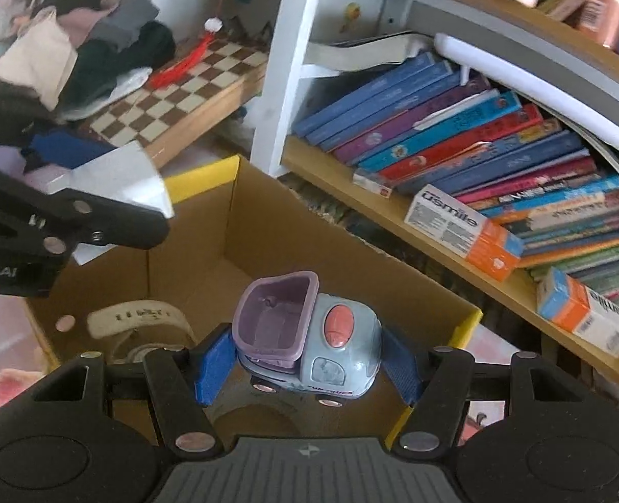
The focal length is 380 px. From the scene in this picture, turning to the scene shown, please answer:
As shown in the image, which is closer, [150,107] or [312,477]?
[312,477]

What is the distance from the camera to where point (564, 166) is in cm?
36.3

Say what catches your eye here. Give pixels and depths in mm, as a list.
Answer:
- cardboard box (197,186): 300 mm

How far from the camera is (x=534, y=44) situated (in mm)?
357

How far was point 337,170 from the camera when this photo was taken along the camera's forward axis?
1.703ft

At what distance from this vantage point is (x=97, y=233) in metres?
0.125

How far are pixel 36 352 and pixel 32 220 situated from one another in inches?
9.10

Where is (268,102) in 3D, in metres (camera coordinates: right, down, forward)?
(-0.054, -0.193, 0.468)

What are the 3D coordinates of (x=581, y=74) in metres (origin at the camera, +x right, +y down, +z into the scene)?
(0.334, -0.213, 0.340)

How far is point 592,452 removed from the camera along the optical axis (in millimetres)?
43

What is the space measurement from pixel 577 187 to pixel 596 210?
4.1 cm

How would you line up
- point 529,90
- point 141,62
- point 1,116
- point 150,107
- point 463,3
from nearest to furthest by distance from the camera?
point 1,116, point 529,90, point 463,3, point 150,107, point 141,62

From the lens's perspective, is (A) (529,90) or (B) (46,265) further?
(A) (529,90)

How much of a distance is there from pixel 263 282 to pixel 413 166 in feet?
1.270

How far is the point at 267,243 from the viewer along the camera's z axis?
343mm

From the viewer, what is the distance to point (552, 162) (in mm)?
369

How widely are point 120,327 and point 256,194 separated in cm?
16.9

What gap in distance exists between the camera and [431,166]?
458 mm
